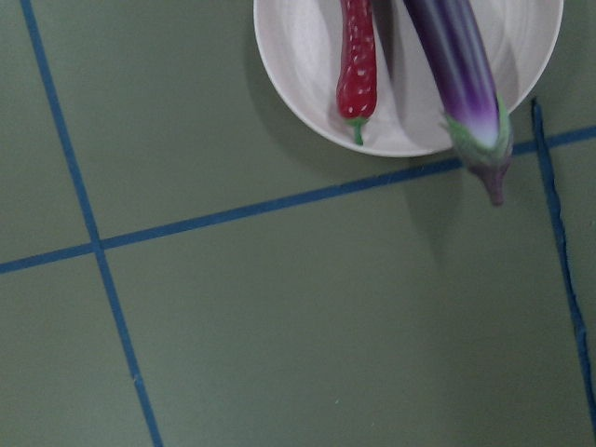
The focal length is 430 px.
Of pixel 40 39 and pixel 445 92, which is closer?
pixel 445 92

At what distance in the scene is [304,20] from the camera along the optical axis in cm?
35.4

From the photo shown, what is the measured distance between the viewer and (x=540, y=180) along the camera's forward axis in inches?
13.91

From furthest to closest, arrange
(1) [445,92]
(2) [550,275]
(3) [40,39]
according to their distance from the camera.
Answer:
1. (3) [40,39]
2. (2) [550,275]
3. (1) [445,92]

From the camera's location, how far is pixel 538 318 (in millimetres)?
367

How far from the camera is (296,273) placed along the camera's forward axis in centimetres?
39.0

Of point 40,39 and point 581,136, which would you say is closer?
point 581,136

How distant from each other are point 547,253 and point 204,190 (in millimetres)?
298

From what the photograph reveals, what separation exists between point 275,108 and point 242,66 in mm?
46

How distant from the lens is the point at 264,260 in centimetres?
39.2

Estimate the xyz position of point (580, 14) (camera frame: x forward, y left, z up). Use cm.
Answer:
(33.3, -21.8, 16.4)

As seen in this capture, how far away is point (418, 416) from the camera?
1.287 feet

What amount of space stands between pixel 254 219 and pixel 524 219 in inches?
9.00

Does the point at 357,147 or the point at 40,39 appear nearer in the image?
the point at 357,147

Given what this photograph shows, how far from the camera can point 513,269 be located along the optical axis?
36.5 centimetres

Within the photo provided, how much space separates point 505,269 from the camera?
366 mm

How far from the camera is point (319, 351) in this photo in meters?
0.396

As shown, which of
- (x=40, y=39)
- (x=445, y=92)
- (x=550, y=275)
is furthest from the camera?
(x=40, y=39)

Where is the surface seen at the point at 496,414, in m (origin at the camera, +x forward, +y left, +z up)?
(0.382, -0.176, -0.167)

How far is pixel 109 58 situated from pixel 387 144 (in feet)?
0.849

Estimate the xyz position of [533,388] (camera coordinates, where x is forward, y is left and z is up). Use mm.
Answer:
(375, -204, -141)

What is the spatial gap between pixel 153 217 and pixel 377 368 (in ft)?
0.810

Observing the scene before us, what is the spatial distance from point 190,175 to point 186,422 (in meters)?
0.239
